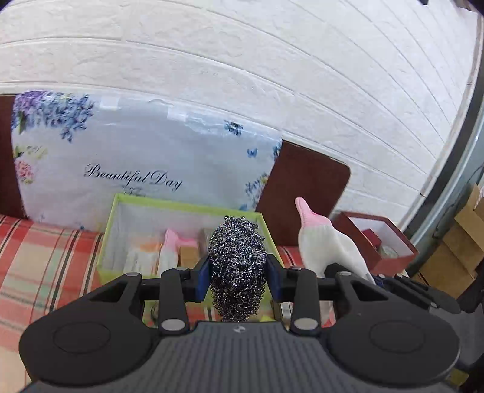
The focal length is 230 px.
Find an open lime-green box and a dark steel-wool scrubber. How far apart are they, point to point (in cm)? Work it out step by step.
Open lime-green box: at (120, 211), depth ≈ 36.0 cm
Dark steel-wool scrubber: at (237, 266), depth ≈ 12.6 cm
Difference across the image ≈ 21.0 cm
Depth difference = 36.0 - 12.6 = 23.4 cm
Total distance = √(difference across the image² + depth difference²) = √(21.0² + 23.4²) = 31.4 cm
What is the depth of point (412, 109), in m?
0.432
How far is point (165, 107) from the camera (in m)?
0.300
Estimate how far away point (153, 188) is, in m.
0.361
